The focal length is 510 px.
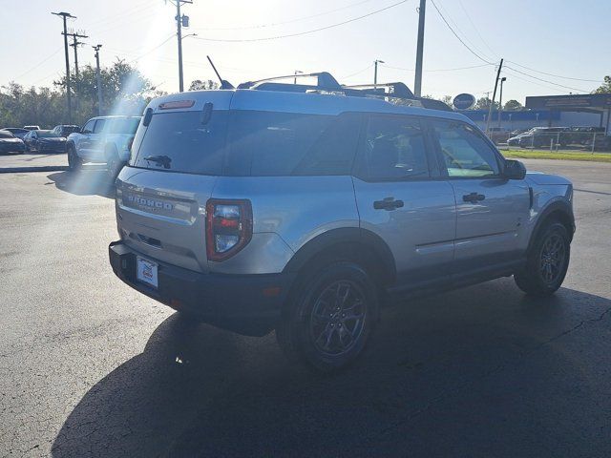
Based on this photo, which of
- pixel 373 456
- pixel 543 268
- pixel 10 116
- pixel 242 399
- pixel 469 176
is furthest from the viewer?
pixel 10 116

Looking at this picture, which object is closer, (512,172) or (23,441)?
(23,441)

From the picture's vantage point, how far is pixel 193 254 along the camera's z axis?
3270 mm

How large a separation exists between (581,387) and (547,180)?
251cm

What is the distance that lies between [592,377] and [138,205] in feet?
11.4

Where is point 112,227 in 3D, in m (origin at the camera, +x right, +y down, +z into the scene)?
(-3.32, -0.02, 8.83)

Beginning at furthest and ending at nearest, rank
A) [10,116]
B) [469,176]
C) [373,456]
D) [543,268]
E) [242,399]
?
[10,116] → [543,268] → [469,176] → [242,399] → [373,456]

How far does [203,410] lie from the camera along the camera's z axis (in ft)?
10.3

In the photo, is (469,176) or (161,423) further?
(469,176)

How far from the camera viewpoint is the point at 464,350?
406 centimetres

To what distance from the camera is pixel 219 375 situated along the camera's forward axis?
3596mm

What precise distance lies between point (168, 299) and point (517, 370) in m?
2.52

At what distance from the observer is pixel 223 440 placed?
2.82 meters

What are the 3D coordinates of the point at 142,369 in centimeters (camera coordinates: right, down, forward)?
(-116, 100, 366)

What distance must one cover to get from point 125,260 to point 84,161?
14.7 metres

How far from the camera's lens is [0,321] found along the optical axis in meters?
4.53

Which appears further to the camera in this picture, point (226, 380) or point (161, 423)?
point (226, 380)

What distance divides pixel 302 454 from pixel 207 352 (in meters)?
1.49

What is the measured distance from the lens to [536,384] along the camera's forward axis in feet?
11.5

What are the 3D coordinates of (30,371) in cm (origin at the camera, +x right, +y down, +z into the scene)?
(-192, 100, 359)

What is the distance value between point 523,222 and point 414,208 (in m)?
1.64

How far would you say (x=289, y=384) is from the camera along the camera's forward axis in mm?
3494

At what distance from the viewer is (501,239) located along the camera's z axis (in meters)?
4.80
